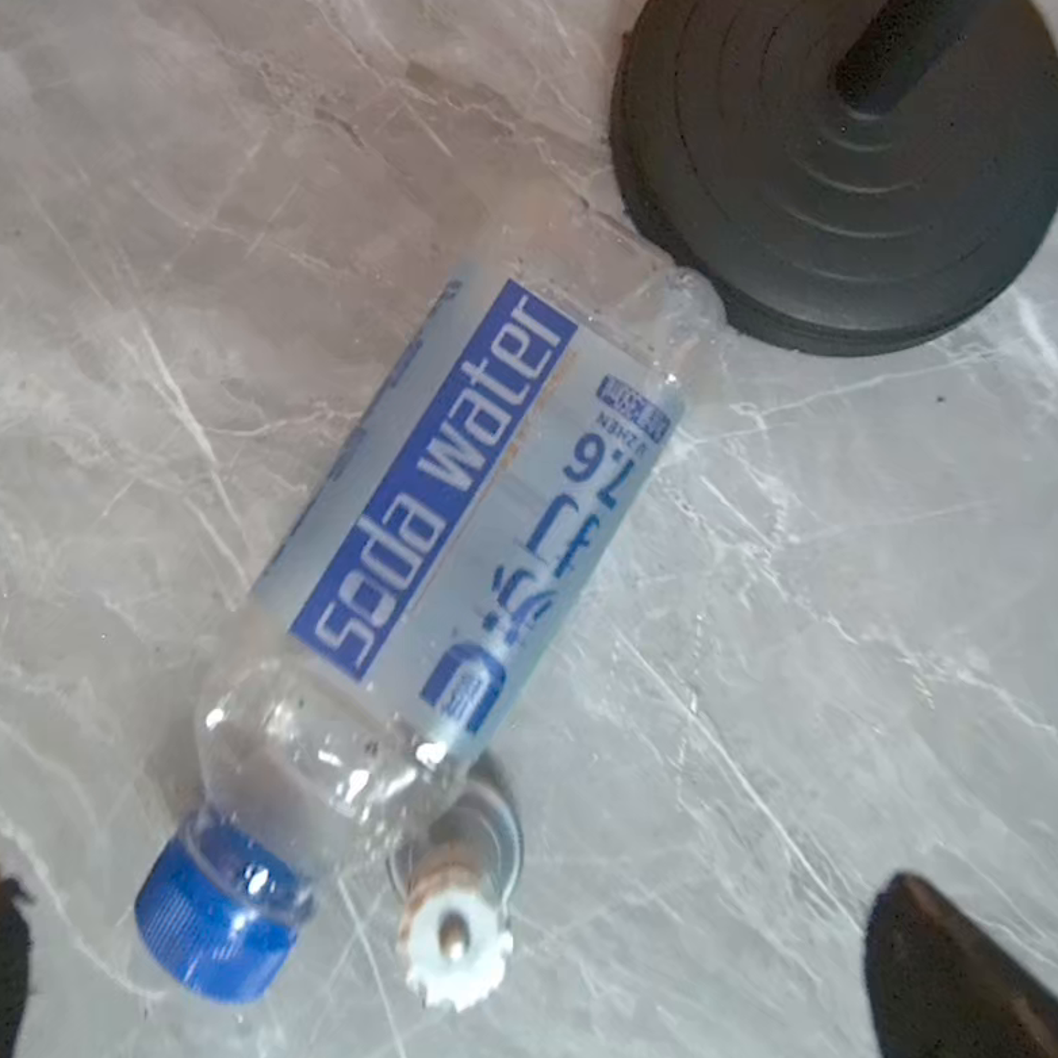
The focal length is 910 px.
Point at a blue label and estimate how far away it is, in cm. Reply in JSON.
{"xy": [430, 486], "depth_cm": 17.1}
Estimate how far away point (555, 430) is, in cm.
17.1
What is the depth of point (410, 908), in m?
0.150
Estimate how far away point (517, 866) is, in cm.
20.2
